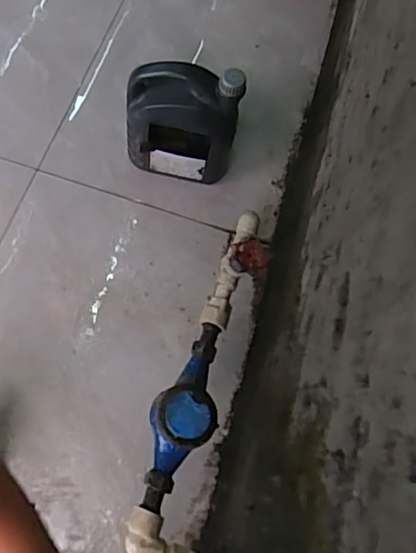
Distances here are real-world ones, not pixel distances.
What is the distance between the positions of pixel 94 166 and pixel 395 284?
0.822 m

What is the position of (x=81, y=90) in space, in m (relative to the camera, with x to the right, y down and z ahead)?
(-0.297, -0.438, 1.187)

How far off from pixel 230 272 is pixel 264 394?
0.197 metres

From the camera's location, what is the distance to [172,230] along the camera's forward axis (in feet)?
3.624

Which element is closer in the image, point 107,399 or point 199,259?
point 107,399

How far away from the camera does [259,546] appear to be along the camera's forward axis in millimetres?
599

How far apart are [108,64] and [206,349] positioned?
81.2 centimetres

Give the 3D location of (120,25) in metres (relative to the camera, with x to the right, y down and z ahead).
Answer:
(-0.223, -0.641, 1.279)

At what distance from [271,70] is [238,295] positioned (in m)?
0.641

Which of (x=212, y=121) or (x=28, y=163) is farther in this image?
(x=28, y=163)

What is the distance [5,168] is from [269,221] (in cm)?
57.9

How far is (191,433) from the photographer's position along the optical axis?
0.736 meters

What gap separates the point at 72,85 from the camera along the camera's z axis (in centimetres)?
119.2

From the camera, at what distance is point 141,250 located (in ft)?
3.553

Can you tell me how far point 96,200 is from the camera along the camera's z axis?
3.637 ft

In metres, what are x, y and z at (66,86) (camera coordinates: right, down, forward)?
(-0.336, -0.449, 1.191)

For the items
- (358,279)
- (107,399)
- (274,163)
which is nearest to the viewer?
(358,279)

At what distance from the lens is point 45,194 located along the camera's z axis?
109.4 cm

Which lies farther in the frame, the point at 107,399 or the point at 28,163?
the point at 28,163

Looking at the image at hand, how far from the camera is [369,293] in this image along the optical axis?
0.490 meters

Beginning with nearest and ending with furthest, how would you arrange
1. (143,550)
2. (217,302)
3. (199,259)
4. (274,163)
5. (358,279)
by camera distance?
(358,279) → (143,550) → (217,302) → (199,259) → (274,163)

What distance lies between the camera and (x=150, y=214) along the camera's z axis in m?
1.111

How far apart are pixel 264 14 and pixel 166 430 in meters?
1.120
